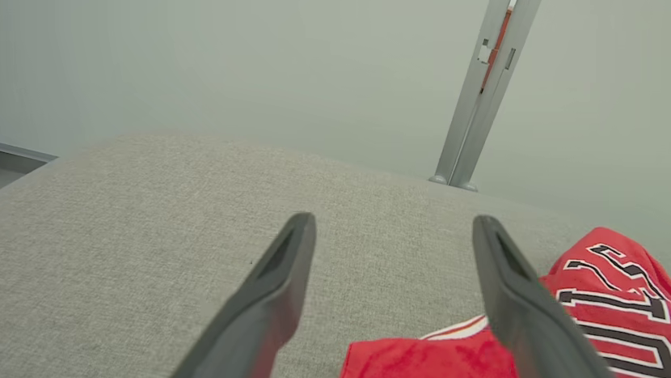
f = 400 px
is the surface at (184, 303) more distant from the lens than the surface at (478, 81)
No
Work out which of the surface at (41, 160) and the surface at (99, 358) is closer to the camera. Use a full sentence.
Out of the surface at (41, 160) and the surface at (99, 358), closest to the camera is the surface at (99, 358).
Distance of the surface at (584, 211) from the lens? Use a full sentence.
The distance from the camera to the surface at (584, 211) is 73.8 centimetres.
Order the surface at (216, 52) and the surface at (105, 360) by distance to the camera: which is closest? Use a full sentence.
Between the surface at (216, 52) and the surface at (105, 360), the one that comes first in depth is the surface at (105, 360).
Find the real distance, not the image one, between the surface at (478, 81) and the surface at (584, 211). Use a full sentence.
As the crow flies, the surface at (478, 81) to the surface at (584, 211) is 34.5 centimetres.
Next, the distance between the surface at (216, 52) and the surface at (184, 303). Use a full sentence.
A string stretched from the surface at (216, 52) to the surface at (184, 303) would measure 60.2 centimetres.
